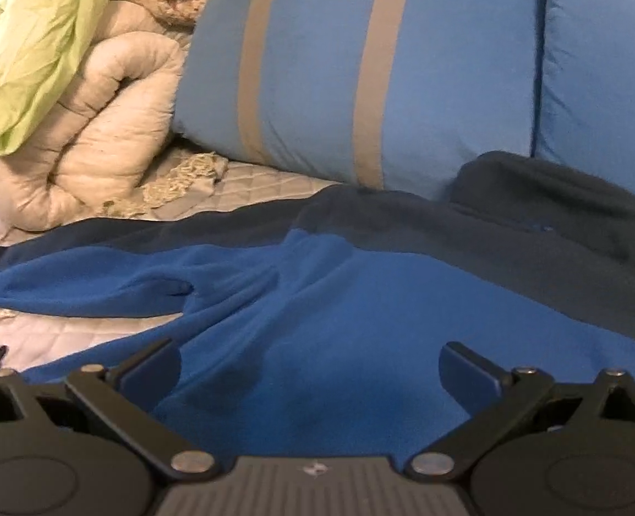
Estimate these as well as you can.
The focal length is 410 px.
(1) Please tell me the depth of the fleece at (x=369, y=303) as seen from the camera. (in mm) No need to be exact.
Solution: 325 mm
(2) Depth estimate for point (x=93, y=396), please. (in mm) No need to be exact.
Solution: 72 mm
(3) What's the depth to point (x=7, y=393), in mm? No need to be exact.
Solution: 69 mm
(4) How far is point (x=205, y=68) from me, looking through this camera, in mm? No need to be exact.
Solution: 625 mm
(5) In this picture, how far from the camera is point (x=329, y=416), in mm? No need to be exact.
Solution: 240 mm
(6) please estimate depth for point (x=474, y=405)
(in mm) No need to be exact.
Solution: 102 mm
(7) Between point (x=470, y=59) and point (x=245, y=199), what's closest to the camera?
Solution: point (x=470, y=59)
